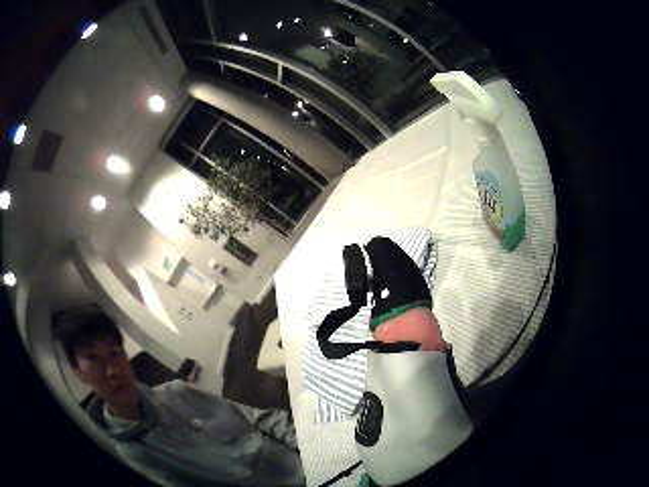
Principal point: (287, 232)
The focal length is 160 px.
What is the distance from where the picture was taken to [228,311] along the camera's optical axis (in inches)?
120.52

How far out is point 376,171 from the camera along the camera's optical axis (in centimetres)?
61.6

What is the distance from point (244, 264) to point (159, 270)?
2.018 m

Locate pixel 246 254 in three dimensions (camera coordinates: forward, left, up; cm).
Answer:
(294.1, 79.5, -42.0)

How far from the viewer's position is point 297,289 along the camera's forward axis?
592 mm

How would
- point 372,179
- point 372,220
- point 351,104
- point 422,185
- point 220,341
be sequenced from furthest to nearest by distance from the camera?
point 220,341, point 351,104, point 372,179, point 372,220, point 422,185

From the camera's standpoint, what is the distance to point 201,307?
116.00 inches

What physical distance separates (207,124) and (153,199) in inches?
80.94

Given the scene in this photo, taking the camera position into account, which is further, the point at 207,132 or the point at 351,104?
the point at 207,132

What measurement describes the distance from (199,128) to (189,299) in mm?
3856

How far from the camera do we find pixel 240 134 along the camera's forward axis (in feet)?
9.966

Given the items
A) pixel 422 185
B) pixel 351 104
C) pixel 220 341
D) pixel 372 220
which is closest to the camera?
pixel 422 185

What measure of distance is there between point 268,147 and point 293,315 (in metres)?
3.332

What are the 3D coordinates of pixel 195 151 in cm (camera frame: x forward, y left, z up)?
(288.7, 202.4, 179.7)

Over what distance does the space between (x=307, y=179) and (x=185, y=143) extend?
2.927 metres

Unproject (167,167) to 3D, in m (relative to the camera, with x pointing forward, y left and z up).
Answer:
(2.608, 2.520, 1.370)

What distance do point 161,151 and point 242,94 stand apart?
2.182 meters

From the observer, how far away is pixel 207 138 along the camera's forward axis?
2.892 meters

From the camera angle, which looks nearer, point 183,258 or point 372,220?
point 372,220

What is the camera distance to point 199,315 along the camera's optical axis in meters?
2.817

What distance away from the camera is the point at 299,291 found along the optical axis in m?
0.567

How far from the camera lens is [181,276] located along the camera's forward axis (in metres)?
2.895
